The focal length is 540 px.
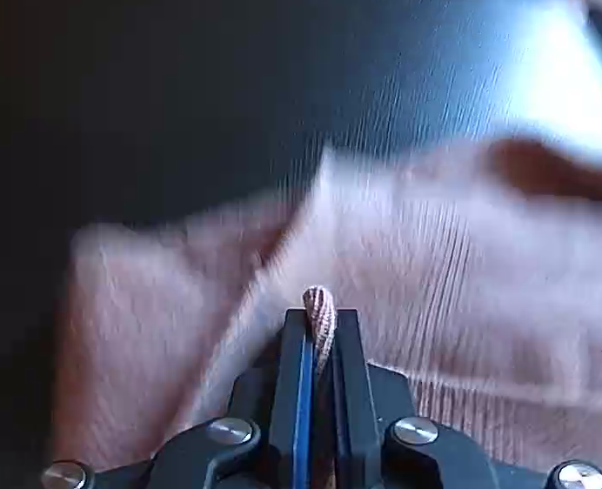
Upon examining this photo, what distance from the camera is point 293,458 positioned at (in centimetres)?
7.7

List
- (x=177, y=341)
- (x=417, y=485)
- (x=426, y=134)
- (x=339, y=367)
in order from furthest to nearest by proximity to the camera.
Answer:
(x=426, y=134)
(x=177, y=341)
(x=339, y=367)
(x=417, y=485)

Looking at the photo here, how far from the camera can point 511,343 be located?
142mm

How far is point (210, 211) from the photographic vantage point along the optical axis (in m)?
0.178

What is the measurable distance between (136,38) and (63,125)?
0.211ft

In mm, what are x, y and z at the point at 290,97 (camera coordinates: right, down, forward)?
(-5, -61, 219)

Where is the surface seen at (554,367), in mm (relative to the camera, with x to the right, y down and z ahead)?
(71, 37, 137)

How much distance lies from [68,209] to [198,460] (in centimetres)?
12.3

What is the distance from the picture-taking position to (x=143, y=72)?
8.53 inches

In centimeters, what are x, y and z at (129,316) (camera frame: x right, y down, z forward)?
(-4.2, 1.8, 12.7)

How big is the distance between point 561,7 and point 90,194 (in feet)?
1.079

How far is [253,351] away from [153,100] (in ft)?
0.417

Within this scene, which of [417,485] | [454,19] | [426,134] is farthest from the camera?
[454,19]

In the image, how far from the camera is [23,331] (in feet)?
0.469

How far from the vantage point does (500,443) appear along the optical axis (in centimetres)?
12.5

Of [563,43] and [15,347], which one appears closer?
[15,347]

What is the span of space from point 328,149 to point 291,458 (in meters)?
0.140

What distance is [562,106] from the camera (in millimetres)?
246

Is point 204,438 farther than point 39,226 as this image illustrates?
No

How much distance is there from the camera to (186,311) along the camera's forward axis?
132mm

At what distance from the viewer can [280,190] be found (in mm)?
187

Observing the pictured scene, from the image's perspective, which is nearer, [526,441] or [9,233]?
[526,441]

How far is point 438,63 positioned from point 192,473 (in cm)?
23.1
